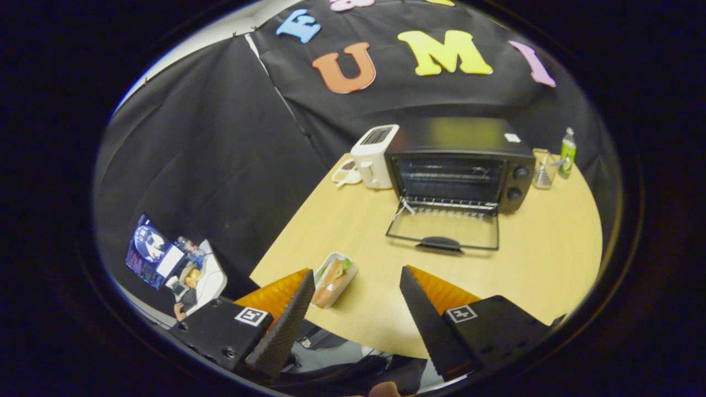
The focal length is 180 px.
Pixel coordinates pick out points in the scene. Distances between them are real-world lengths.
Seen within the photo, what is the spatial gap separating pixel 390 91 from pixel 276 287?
0.840 metres

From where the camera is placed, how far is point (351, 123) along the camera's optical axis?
0.825 m

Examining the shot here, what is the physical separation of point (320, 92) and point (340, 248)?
84.9cm

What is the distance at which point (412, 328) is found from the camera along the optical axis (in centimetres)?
26.8

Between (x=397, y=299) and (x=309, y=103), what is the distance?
3.445 ft

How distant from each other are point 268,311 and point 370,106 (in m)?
0.877

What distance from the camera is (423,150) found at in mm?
352

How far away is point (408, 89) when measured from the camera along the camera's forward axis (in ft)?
1.936

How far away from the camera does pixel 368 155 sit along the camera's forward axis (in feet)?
1.636

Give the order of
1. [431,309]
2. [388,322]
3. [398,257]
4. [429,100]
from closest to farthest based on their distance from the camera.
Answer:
[431,309] < [388,322] < [398,257] < [429,100]

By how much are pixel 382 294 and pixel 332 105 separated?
36.68 inches

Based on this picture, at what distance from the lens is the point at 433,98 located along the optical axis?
1.899ft

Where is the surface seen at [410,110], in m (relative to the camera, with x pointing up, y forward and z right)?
(0.459, 0.665, 0.230)

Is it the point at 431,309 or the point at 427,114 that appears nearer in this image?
the point at 431,309

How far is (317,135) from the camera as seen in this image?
0.958 metres

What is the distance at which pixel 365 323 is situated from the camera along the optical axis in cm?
30.9

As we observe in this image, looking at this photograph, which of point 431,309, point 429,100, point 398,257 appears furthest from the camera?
point 429,100

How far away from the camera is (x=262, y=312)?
0.064m

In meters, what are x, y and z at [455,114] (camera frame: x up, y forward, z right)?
(0.424, 0.585, 0.414)

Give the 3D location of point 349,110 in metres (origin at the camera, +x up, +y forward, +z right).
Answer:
(0.516, 0.771, -0.040)

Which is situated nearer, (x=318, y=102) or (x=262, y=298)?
(x=262, y=298)

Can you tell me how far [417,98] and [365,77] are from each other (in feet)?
0.849

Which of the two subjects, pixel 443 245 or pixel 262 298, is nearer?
pixel 262 298
